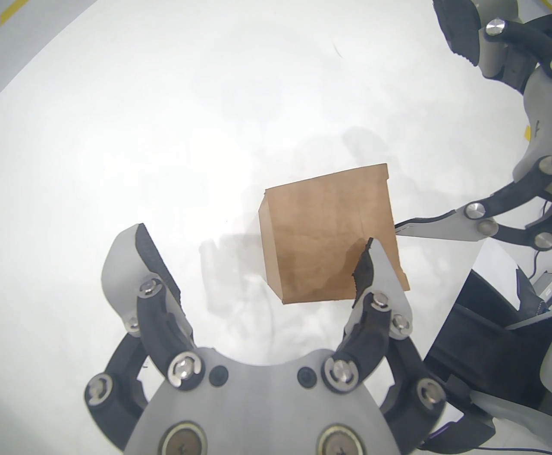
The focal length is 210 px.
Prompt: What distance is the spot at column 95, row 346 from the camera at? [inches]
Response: About 7.6 in.

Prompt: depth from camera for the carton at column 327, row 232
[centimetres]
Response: Around 13.3 cm.

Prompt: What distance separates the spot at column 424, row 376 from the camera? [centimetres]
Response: About 6.5 cm from the camera.

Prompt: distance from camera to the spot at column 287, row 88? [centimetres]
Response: Close to 24.3 cm.

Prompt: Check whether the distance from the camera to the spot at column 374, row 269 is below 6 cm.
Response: No

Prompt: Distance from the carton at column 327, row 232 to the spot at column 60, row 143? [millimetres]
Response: 288 mm

